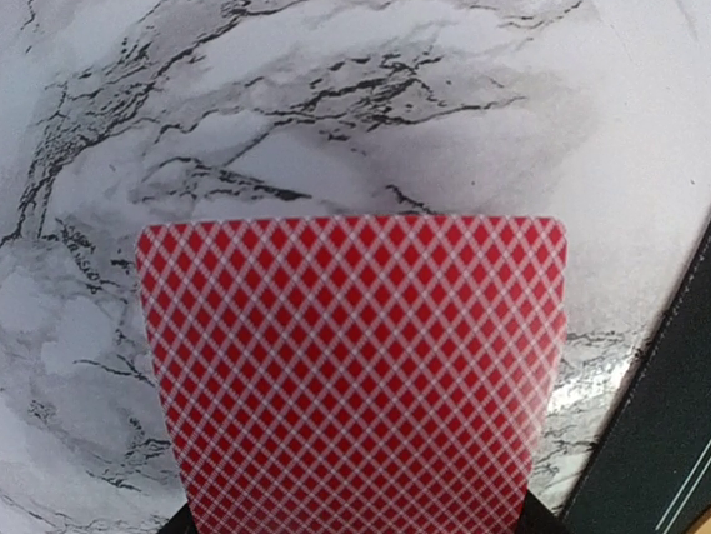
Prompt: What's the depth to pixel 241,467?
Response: about 63 mm

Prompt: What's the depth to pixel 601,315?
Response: about 81 mm

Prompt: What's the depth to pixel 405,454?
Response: about 64 mm

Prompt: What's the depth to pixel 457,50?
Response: about 67 mm

